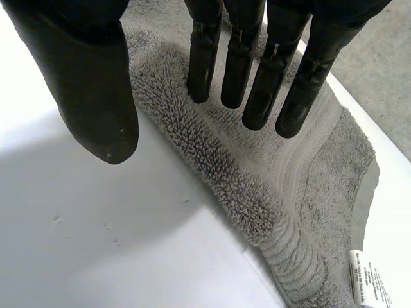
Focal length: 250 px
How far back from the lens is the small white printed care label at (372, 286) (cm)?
Roughly 16.3 centimetres.
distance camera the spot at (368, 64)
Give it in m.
Roughly 0.522 metres.
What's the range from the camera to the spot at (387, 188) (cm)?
Roughly 33.5 centimetres.
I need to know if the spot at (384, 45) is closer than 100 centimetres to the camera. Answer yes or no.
Yes.
